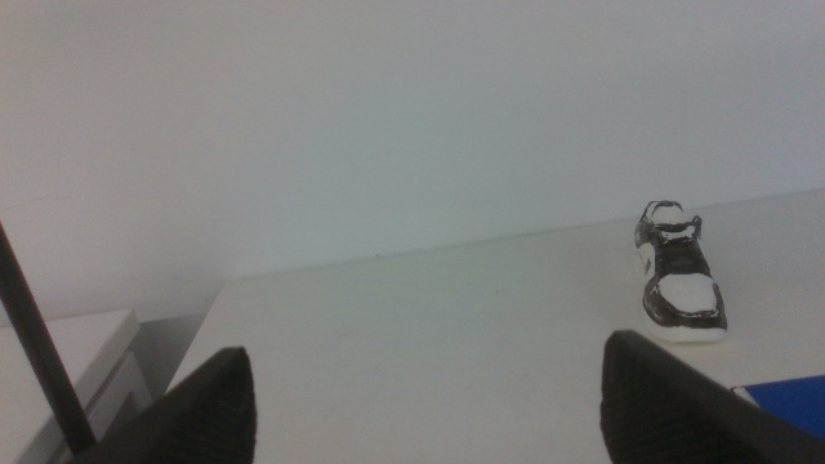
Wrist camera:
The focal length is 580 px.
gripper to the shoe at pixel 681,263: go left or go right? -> right
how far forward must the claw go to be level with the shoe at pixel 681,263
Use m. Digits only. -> 0.309
